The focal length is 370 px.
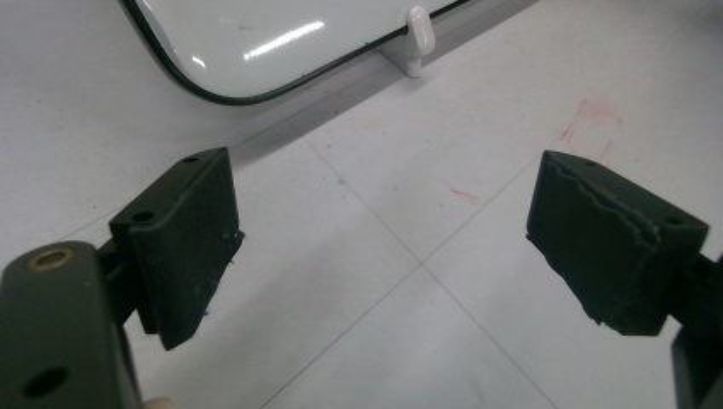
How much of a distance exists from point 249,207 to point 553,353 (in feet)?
0.443

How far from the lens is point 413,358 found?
0.444 ft

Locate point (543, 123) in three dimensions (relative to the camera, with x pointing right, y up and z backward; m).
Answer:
(0.100, 0.045, -0.204)

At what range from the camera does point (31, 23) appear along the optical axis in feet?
0.594

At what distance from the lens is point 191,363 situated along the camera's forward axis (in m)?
0.123

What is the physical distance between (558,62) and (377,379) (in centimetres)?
21.6

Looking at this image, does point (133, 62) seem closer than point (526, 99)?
Yes

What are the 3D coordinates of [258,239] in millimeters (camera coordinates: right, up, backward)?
(-41, -14, -147)

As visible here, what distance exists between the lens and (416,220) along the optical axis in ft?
0.533

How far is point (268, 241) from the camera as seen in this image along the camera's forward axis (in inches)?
5.80

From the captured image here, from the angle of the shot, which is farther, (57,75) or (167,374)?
(57,75)

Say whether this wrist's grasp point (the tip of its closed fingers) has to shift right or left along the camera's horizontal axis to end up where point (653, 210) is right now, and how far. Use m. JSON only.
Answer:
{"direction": "right", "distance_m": 0.051}

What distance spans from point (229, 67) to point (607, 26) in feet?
0.869

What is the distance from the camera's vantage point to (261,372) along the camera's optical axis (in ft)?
0.411

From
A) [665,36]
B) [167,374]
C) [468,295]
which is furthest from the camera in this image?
[665,36]

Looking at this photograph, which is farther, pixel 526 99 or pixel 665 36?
pixel 665 36

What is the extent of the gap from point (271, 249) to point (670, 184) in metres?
0.210

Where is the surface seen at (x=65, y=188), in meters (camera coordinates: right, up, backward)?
(-0.117, 0.007, -0.145)

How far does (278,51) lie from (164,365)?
12.1cm

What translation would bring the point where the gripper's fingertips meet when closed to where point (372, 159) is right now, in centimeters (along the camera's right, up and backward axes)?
(0.0, 1.7, -6.7)

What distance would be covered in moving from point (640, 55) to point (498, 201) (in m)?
0.176

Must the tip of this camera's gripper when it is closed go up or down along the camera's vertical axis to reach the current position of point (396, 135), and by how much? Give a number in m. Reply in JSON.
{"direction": "up", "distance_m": 0.030}

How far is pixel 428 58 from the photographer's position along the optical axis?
21.3cm

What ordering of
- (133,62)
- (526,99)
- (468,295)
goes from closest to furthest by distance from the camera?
(468,295) → (133,62) → (526,99)

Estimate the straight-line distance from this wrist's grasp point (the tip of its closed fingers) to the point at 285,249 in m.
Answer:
0.057

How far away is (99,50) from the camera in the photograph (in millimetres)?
180

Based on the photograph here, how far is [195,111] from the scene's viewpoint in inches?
6.76
